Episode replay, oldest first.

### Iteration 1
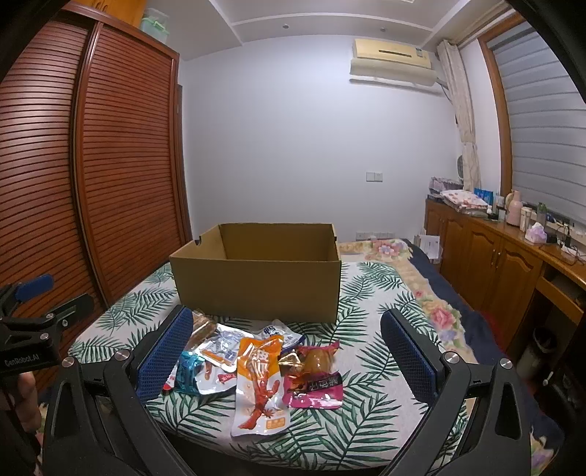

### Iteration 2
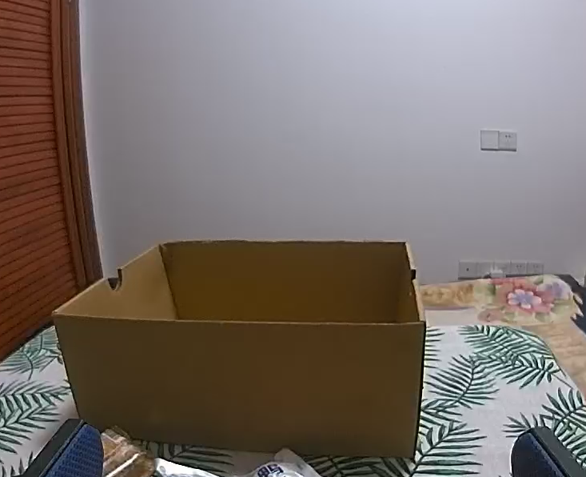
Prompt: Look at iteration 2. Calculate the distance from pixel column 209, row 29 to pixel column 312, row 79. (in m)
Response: Looks like 0.55 m.

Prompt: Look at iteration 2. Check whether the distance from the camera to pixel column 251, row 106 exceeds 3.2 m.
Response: No.

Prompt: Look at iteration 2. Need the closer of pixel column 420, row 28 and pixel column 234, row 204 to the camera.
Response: Pixel column 420, row 28 is the nearer one.

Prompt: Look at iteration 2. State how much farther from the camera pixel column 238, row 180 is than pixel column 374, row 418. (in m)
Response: Pixel column 238, row 180 is farther by 1.95 m.

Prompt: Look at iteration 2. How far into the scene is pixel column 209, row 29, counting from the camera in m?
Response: Maybe 2.16 m.

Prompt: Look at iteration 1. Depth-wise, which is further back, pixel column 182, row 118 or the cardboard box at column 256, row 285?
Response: I'd go with pixel column 182, row 118.

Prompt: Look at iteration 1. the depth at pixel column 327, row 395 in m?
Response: 0.23 m or so.

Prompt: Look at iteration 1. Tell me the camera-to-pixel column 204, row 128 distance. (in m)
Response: Close to 2.08 m.

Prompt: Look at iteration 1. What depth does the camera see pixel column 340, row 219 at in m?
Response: That's 2.24 m.

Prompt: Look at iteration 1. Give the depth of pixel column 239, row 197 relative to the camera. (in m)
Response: Looks like 2.29 m.

